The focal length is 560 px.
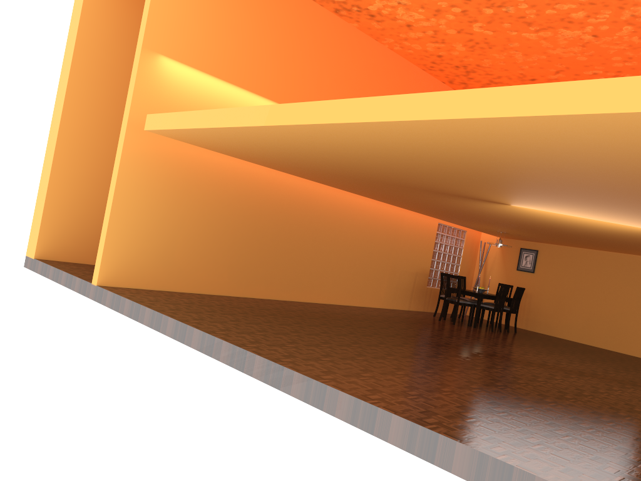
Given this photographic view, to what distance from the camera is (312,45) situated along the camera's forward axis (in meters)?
7.78

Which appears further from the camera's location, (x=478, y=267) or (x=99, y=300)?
(x=478, y=267)

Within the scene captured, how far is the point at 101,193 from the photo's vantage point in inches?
315

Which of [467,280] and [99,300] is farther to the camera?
[467,280]

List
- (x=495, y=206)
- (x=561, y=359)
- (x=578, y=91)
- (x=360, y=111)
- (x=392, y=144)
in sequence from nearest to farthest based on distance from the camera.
(x=578, y=91), (x=360, y=111), (x=392, y=144), (x=495, y=206), (x=561, y=359)

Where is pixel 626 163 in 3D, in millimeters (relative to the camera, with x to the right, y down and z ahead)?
(1890, -478, 3432)

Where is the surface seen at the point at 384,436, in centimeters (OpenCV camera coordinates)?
(37, 113, 319)

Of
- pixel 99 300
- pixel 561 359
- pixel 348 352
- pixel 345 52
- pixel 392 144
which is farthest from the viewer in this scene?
pixel 345 52

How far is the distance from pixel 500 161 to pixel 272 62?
4199 millimetres

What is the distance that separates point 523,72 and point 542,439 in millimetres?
7138

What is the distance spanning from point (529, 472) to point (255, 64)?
5.94m

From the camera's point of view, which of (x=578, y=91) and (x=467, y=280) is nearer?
(x=578, y=91)

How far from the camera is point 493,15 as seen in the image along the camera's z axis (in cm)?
716

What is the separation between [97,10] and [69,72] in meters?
0.97

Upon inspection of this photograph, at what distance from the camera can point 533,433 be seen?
3.30 meters

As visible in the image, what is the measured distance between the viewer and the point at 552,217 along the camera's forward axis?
6.63 metres

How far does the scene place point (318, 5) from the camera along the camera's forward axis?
7787mm

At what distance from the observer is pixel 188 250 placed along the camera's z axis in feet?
22.3

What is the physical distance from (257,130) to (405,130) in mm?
1460

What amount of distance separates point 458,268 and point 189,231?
20.8 ft

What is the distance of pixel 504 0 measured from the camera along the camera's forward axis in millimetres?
6724

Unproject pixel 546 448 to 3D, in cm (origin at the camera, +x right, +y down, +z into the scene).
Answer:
(124, 114, 304)

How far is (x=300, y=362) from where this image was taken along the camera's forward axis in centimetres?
405
